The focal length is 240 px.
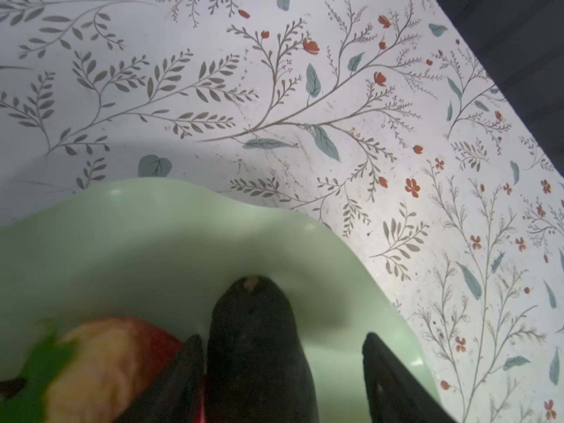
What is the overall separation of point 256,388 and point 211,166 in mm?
124

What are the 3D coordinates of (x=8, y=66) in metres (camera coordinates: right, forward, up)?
(-0.162, 0.140, 0.080)

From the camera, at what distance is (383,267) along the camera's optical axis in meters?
0.186

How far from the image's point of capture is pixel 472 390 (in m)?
0.184

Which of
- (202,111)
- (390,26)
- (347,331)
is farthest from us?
(390,26)

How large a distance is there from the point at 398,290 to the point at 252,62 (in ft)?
0.674

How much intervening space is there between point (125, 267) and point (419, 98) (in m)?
0.285

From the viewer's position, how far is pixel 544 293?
0.233 meters

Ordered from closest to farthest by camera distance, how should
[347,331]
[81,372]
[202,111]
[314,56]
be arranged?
[81,372] → [347,331] → [202,111] → [314,56]

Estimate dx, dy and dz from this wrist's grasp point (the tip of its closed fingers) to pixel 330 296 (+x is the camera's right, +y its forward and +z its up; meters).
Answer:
(0.024, 0.021, 0.012)

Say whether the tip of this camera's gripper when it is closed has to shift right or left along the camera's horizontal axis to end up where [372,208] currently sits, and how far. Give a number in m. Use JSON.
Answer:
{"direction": "right", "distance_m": 0.075}

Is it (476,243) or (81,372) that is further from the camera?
(476,243)

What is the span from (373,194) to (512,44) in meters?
0.328

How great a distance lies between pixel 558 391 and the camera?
0.688ft

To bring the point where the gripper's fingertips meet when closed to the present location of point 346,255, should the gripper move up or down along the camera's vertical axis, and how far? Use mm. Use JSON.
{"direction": "up", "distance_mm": 31}

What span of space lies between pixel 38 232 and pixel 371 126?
225mm

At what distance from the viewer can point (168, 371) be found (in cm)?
7.3

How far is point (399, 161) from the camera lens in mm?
216

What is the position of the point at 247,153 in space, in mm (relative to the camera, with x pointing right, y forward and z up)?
(-25, 173, 40)

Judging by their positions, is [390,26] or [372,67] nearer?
[372,67]

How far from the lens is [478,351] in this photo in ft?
0.637

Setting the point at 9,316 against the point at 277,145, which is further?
the point at 277,145

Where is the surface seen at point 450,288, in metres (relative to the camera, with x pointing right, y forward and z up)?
(0.142, 0.200, -0.060)

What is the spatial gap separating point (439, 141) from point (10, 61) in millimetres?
335

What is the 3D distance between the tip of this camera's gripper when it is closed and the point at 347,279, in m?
0.041

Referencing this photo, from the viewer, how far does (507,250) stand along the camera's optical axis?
23.2cm

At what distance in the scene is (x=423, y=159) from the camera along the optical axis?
226 mm
